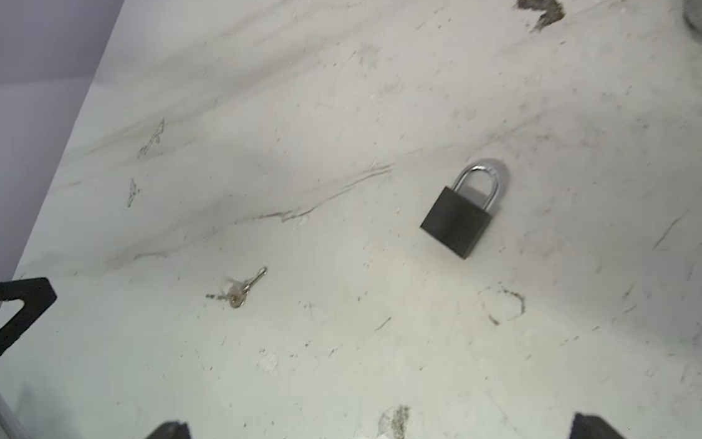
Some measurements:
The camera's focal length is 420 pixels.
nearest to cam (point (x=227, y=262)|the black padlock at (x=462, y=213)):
The black padlock at (x=462, y=213).
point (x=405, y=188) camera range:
27.0 cm.
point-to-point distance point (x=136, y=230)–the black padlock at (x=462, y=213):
32.3 cm.
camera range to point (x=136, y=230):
41.6 cm.
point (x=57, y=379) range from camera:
42.9 cm.
